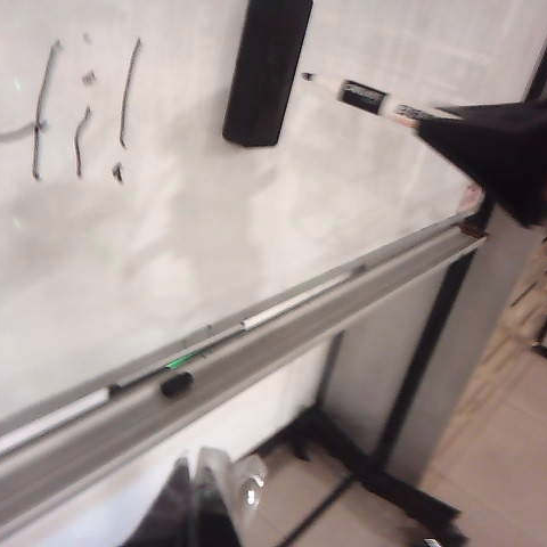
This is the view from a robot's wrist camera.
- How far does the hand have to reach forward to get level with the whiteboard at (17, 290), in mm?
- 252 mm
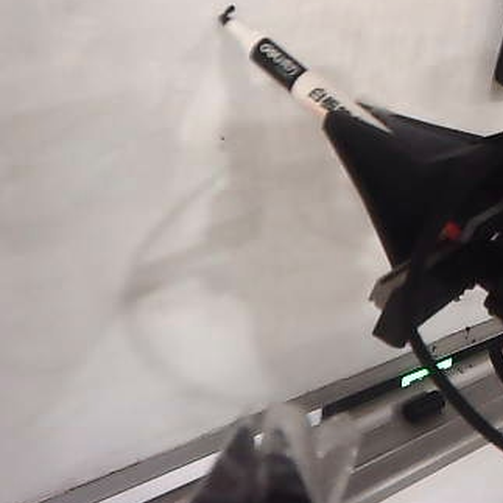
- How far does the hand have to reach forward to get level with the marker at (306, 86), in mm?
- 222 mm
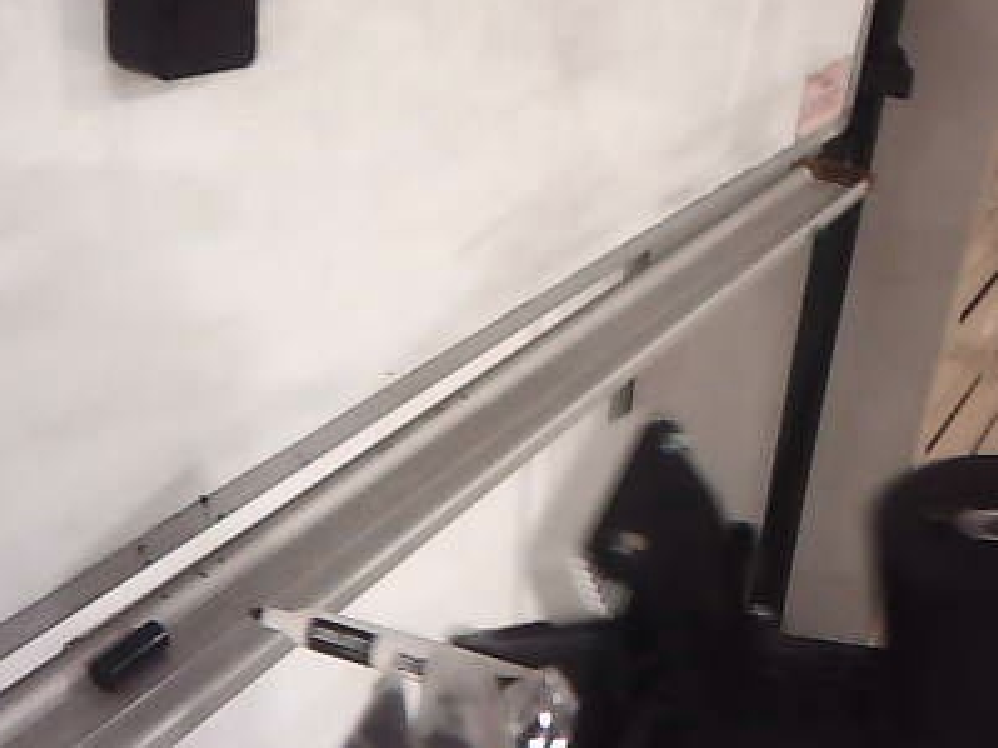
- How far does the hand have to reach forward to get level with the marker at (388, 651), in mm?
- 227 mm
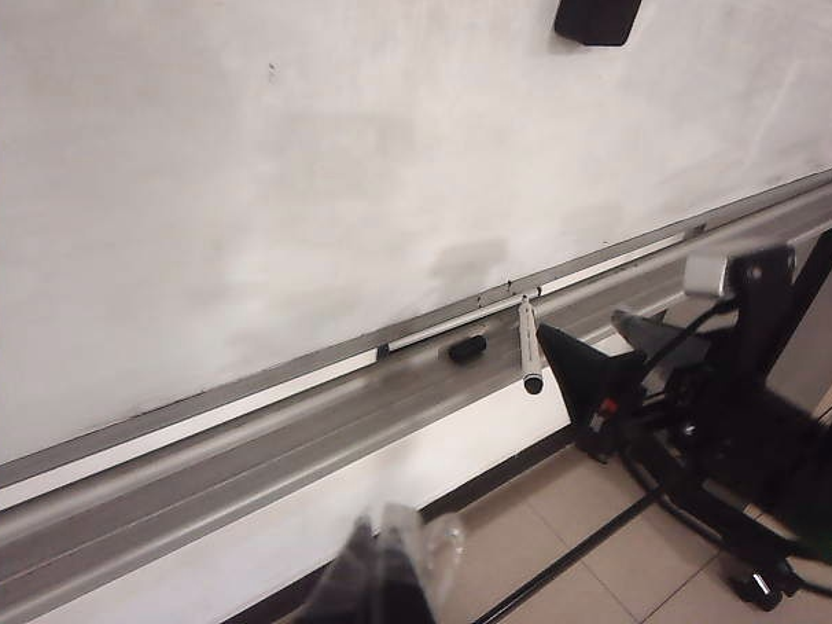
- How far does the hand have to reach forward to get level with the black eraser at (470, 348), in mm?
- 380 mm
